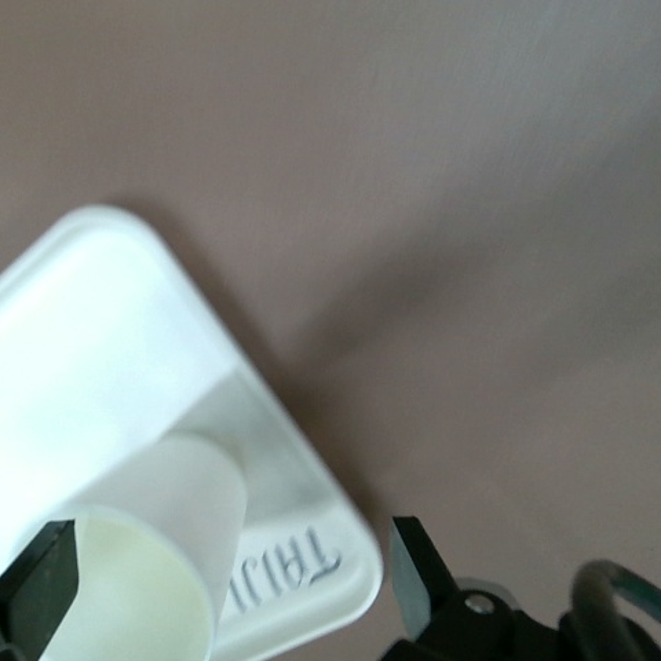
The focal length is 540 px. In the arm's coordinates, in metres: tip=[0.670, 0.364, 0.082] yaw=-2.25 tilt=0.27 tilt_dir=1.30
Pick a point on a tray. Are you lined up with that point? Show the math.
Tray: pixel (75, 346)
Spot straight below the gripper: (285, 431)
Offset right in the picture ≈ -0.100 m
Offset up in the picture ≈ 0.033 m
Picture right, in the arm's axes = (cos(yaw), sin(yaw)) = (cos(-2.25), sin(-2.25)) = (-0.628, -0.778)
Picture up, in the arm's axes = (-sin(yaw), cos(yaw)) = (0.778, -0.628)
Move = offset right × picture right + offset up × picture up = -0.100 × (-0.628, -0.778) + 0.033 × (0.778, -0.628) = (0.088, 0.057) m
Goal = tip + move = (0.670, 0.364) + (0.088, 0.057) = (0.758, 0.421) m
Length of the move = √(0.088² + 0.057²) = 0.105 m
Lined up (within 0.02 m)? 0.105 ≥ 0.02, so no
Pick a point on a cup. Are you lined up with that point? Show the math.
Cup: pixel (157, 544)
Spot straight below the gripper: (285, 431)
Offset right in the picture ≈ -0.027 m
Offset up in the picture ≈ -0.013 m
Picture right, in the arm's axes = (cos(yaw), sin(yaw)) = (cos(-2.25), sin(-2.25)) = (-0.628, -0.778)
Picture up, in the arm's axes = (-sin(yaw), cos(yaw)) = (0.778, -0.628)
Move = offset right × picture right + offset up × picture up = -0.027 × (-0.628, -0.778) + (-0.013) × (0.778, -0.628) = (0.007, 0.029) m
Goal = tip + move = (0.670, 0.364) + (0.007, 0.029) = (0.677, 0.393) m
Length of the move = √(0.007² + 0.029²) = 0.030 m
Lined up (within 0.02 m)? 0.030 ≥ 0.02, so no
